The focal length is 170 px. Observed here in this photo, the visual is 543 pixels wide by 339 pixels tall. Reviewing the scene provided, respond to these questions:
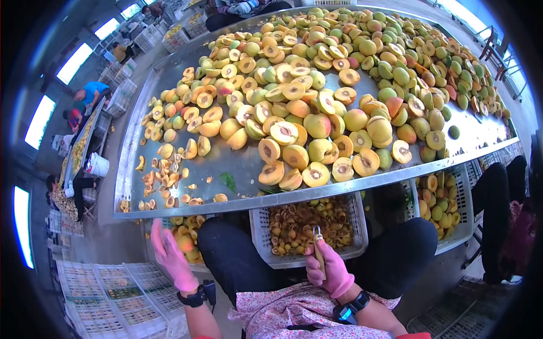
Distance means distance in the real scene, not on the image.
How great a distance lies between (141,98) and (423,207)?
1.586 m

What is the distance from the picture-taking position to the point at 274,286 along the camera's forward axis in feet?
1.361

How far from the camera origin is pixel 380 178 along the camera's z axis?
34.7 centimetres

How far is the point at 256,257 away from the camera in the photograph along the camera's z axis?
486mm

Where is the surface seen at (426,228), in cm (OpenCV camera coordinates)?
(31.9, 11.7, 25.9)

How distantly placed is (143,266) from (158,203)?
2.412 ft

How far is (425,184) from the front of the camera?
20.84 inches

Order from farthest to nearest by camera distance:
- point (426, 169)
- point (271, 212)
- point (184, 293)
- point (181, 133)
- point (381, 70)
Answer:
1. point (271, 212)
2. point (181, 133)
3. point (381, 70)
4. point (426, 169)
5. point (184, 293)

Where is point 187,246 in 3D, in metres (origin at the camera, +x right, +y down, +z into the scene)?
(-0.294, 0.234, 0.476)

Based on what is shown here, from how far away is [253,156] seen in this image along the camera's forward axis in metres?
0.489

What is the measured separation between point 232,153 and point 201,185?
0.138 meters

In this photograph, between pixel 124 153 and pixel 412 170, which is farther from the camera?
pixel 124 153

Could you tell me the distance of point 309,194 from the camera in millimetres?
372

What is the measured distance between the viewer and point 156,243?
30.7 centimetres

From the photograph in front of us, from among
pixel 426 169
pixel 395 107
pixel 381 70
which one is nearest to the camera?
pixel 426 169

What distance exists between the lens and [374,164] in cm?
37.2

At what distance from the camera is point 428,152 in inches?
13.88

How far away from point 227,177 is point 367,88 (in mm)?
554

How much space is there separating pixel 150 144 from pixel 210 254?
576 millimetres

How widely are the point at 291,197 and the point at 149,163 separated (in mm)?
644

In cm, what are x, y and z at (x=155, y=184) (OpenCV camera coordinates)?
(-48.1, 3.8, 56.6)

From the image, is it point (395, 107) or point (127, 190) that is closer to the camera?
point (395, 107)

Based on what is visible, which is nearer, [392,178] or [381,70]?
[392,178]
